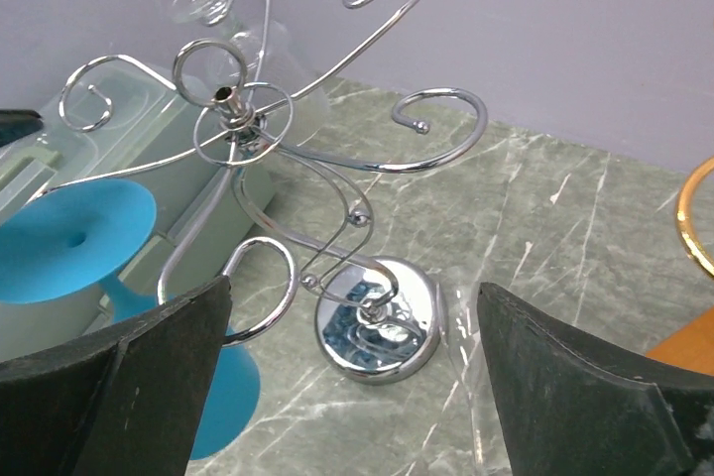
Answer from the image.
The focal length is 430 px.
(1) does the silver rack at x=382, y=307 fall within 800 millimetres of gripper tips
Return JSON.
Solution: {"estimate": true}
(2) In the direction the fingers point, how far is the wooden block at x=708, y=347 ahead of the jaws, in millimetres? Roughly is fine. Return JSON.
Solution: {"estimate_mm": 91}
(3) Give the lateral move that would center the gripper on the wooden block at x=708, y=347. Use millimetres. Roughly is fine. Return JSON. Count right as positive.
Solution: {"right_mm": 314}
